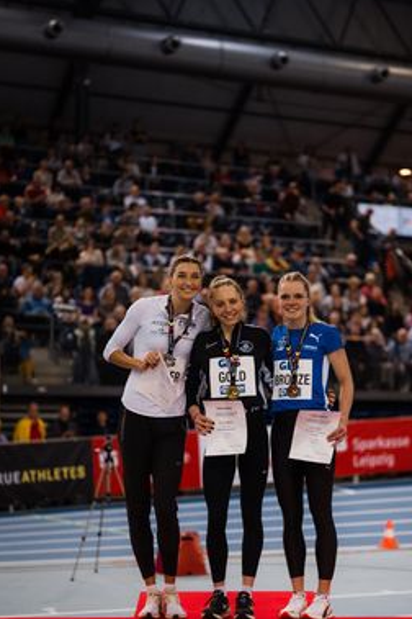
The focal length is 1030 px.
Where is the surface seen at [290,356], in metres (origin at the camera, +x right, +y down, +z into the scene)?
(0.43, 0.24, 5.19)

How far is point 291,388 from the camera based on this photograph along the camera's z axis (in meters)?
5.14

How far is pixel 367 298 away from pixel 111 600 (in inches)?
542

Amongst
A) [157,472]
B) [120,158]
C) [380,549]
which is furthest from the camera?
[120,158]

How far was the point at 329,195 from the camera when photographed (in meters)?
26.3

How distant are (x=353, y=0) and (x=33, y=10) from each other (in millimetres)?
8685

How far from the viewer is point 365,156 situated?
3068 centimetres

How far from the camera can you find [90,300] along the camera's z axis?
1831cm

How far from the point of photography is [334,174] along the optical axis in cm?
2882

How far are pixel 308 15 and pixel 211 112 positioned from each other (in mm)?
3625

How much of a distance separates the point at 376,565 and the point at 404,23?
20.9 metres

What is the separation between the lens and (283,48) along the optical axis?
83.8 feet

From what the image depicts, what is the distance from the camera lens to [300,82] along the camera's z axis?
24.8 meters

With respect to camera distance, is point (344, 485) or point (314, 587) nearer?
point (314, 587)

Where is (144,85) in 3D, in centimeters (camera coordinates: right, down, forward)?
(-159, -580, 2698)

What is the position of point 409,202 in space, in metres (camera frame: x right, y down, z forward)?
(5.65, -2.97, 28.39)

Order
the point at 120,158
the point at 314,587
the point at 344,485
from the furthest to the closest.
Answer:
the point at 120,158 → the point at 344,485 → the point at 314,587

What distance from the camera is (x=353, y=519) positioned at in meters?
14.5

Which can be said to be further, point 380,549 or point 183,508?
point 183,508

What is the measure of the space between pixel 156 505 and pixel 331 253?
784 inches

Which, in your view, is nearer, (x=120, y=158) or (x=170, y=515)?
(x=170, y=515)

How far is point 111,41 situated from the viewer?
23.0m

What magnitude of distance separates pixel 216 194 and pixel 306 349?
1892 centimetres
